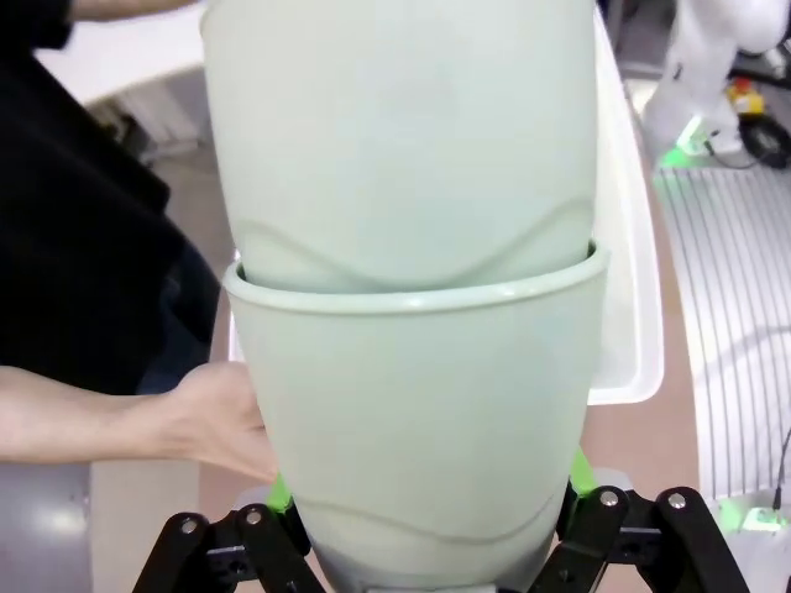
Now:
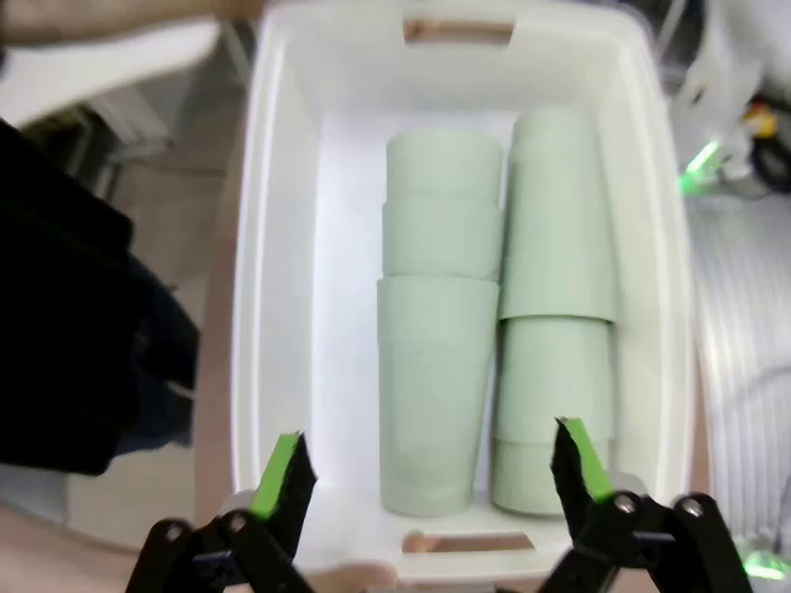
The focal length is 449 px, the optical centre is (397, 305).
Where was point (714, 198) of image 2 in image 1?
[704, 170]
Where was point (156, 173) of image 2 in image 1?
[187, 170]
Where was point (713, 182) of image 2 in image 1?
[703, 155]
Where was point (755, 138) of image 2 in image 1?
[742, 115]
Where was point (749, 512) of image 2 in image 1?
[748, 467]
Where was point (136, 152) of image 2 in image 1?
[169, 150]
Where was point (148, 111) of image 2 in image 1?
[180, 111]
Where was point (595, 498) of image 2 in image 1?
on the gripper
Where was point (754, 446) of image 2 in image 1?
[749, 402]
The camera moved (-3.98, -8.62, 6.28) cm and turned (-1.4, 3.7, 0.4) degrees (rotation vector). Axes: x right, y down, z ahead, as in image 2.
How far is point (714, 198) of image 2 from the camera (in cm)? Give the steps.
Same point in image 1: (704, 170)
Lens distortion: too large to triangulate
Depth ≈ 66.6 cm
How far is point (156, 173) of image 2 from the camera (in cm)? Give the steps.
Same point in image 1: (187, 170)
Lens distortion: too large to triangulate
Depth ≈ 179.5 cm
